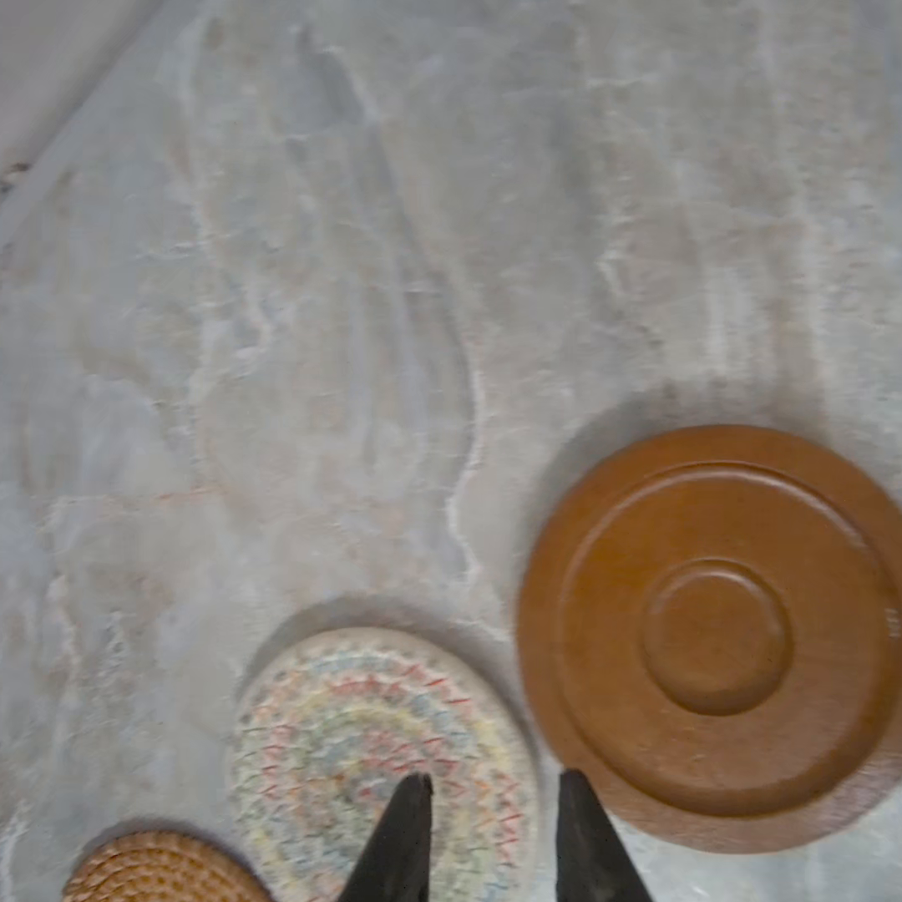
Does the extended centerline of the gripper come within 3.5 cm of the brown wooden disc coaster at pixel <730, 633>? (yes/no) no
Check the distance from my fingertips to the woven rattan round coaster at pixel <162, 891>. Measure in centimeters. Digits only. 19.1
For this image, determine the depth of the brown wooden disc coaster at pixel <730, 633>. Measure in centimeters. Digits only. 15.8
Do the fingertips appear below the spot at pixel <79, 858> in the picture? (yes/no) no
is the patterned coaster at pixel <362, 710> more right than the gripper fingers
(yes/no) no
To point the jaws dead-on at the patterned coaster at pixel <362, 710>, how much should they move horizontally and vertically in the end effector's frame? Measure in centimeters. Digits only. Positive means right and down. [-4.1, 5.7]
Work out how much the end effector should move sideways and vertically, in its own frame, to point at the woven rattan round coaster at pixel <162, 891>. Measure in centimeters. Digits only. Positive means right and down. [-12.1, 13.5]
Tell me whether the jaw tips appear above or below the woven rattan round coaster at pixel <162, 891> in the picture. above
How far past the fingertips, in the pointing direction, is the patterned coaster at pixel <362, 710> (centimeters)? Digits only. 6.8
